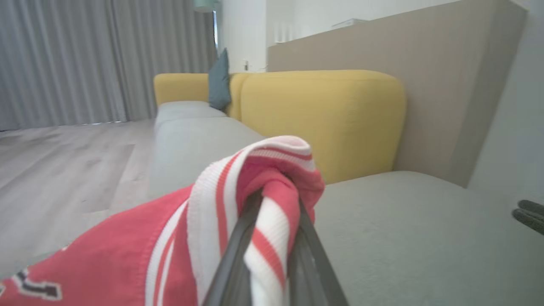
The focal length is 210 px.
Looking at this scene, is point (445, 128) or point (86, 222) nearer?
point (445, 128)

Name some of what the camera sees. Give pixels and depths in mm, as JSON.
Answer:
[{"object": "teal pillow", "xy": [219, 80], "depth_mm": 1788}, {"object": "yellow backrest", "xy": [323, 115], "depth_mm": 750}]

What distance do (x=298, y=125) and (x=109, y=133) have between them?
2.612 metres

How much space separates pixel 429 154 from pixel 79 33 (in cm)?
398.2

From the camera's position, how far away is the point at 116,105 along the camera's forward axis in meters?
3.017

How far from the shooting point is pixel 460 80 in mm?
615

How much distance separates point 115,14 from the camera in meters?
2.690

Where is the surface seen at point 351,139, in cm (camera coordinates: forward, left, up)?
(69.4, -26.7, 7.6)

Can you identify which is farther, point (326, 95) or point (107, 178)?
point (107, 178)

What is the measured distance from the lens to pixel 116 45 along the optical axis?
2.809 meters

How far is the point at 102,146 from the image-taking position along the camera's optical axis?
1985 millimetres

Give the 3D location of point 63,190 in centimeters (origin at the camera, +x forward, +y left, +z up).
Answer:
(122.1, 128.6, -17.3)

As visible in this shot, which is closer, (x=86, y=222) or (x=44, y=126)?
(x=86, y=222)

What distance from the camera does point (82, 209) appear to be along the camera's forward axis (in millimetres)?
1055

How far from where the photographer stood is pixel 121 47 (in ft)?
9.319

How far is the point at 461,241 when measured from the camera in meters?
0.364

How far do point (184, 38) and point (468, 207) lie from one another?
3.812 meters

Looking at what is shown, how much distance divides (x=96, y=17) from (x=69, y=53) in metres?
0.600
